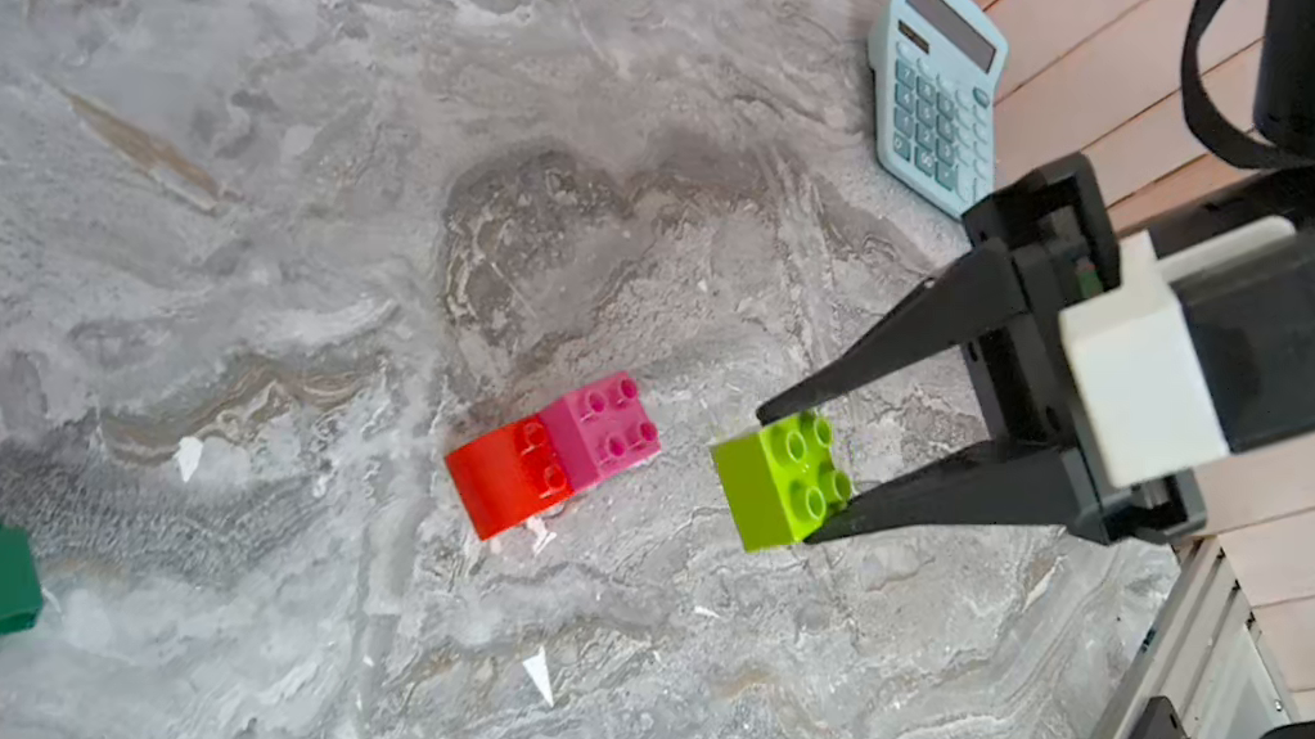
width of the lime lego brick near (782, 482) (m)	0.033
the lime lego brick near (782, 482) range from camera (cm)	24.7
